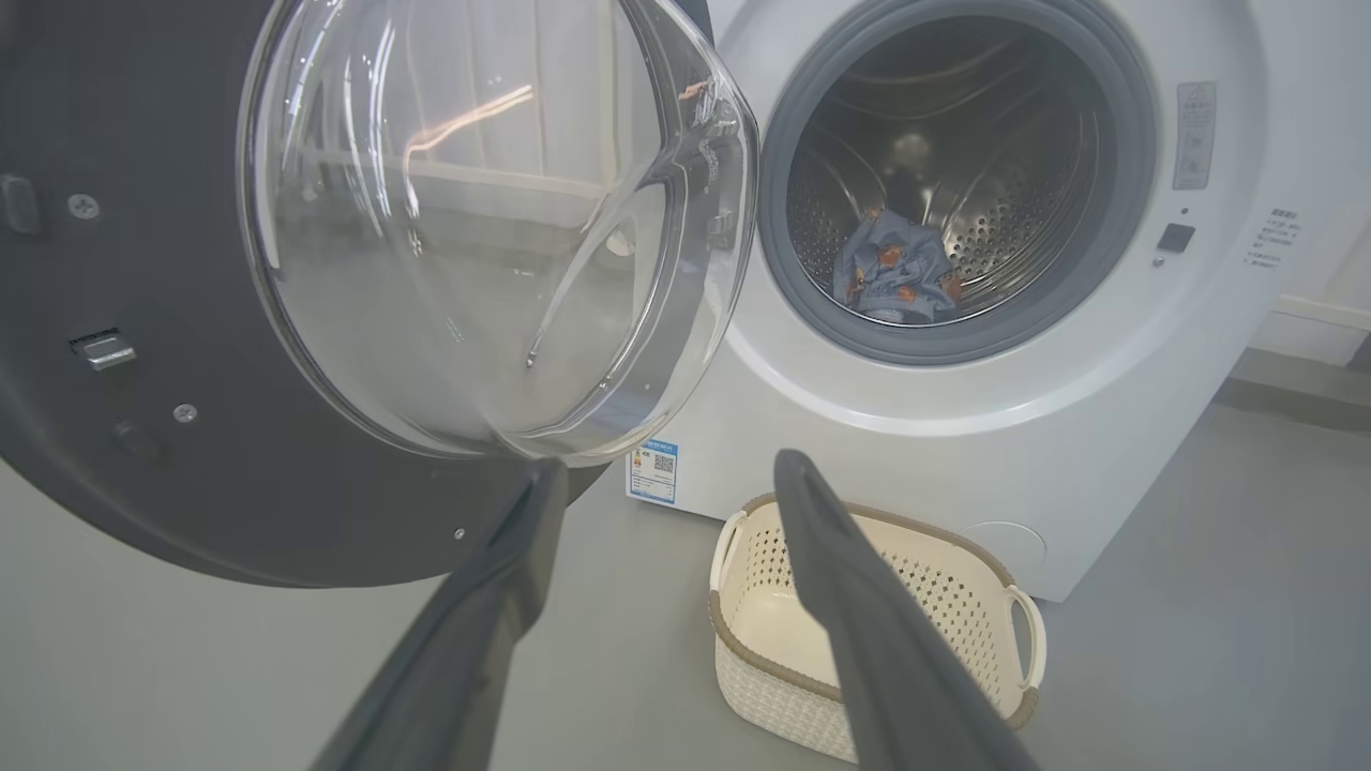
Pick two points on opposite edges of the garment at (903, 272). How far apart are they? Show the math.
True size ≈ 15.1 cm
Edges: (842, 250), (960, 292)
Size in pixels = √((960 - 842)² + (292 - 250)²) = 125 px
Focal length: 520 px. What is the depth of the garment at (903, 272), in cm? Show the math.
Depth = focal length · true size / size in pixels = 520 · 15.1 / 125 = 62.8 cm
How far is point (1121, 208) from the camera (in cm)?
41.8
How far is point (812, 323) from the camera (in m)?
0.55
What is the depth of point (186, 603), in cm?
55.3
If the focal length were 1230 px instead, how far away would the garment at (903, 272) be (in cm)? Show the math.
Depth = focal length · true size / size in pixels = 1230 · 15.1 / 125 = 148.6 cm
